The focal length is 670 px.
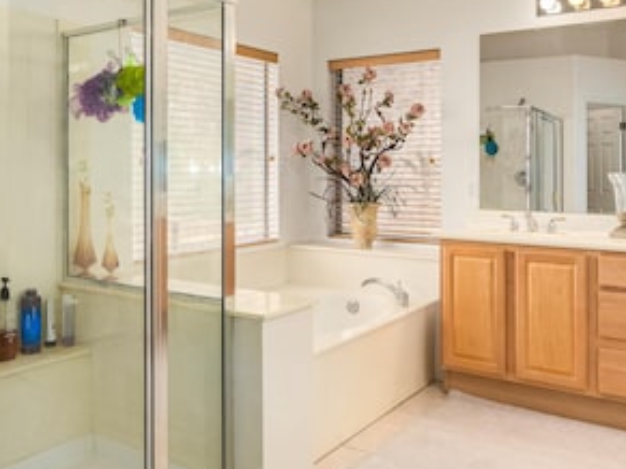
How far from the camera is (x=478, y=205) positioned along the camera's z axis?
13.4 ft

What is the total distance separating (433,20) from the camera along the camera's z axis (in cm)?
412

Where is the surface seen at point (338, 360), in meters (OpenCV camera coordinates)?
(0.12, 0.58, 3.21)

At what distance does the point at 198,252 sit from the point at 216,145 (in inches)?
16.5

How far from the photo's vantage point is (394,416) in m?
3.59

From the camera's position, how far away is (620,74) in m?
3.60

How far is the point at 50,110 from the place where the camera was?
2.34m

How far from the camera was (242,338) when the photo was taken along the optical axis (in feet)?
8.33

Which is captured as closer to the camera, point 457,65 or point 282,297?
point 282,297

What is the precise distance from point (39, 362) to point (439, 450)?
181 centimetres

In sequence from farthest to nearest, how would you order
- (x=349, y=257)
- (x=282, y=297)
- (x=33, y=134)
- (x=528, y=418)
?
(x=349, y=257) → (x=528, y=418) → (x=282, y=297) → (x=33, y=134)

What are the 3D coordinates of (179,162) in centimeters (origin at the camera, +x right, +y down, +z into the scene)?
(-49, -27, 239)

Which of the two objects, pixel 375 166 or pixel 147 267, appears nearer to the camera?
pixel 147 267

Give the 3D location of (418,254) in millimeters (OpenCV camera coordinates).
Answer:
(650, 115, 4195)

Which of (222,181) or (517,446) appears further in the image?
(517,446)

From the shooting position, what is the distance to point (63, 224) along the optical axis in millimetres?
2431

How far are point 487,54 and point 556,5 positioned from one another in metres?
0.47

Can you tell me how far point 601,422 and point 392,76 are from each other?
236 cm

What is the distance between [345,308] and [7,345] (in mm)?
2220

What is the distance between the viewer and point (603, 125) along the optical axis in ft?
12.0

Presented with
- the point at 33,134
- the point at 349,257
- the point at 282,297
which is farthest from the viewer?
the point at 349,257

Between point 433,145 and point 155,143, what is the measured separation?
7.83 feet

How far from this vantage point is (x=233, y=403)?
2.59 metres
